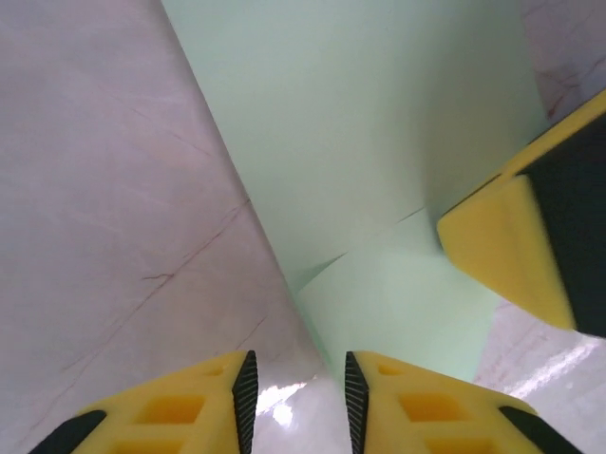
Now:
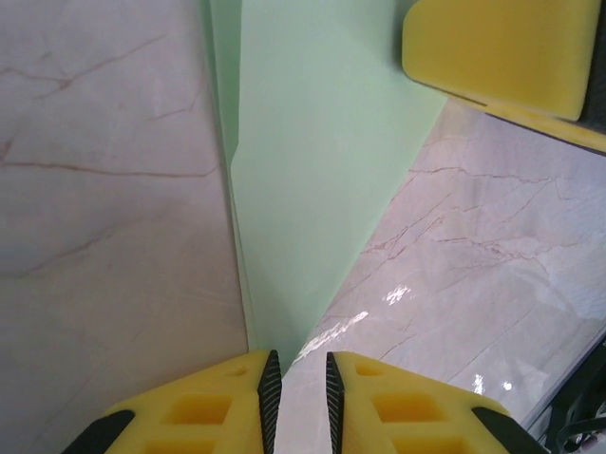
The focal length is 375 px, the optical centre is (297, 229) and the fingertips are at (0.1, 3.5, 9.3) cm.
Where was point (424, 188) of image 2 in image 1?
[507, 319]
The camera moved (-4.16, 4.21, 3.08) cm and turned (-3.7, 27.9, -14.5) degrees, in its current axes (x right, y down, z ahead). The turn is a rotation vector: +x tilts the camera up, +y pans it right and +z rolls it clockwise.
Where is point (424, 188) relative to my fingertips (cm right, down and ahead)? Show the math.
Match in image 1: (507, 319)
Lens distortion: small
Without the rotation = (507, 319) rotated by (3.7, -27.9, 14.5) degrees = (285, 306)
Parallax in x = 285 - 424 = -139 px
Pixels from centre = 285 - 297 = -12 px
Depth = (focal length × move right - pixels from centre × move ahead) / parallax = (375 × (-4.16) - (-12) × 3.08) / (-139) = (-1560 - (-36.96)) / (-139) = -1523.04 / (-139) = 11.0 cm
Right of the camera = (x - centre x) × depth / focal length = (424 - 297) × 11.0 / 375 = 3.7 cm
Down from the camera = (y - centre y) × depth / focal length = (188 - 229) × 11.0 / 375 = -1.2 cm
From the fingertips = (right, down, depth) - fingertips = (3.7, -1.2, 11.0) - (0.1, 3.5, 9.3) = (3.6, -4.7, 1.7) cm
Is that point where the fingertips would close? no
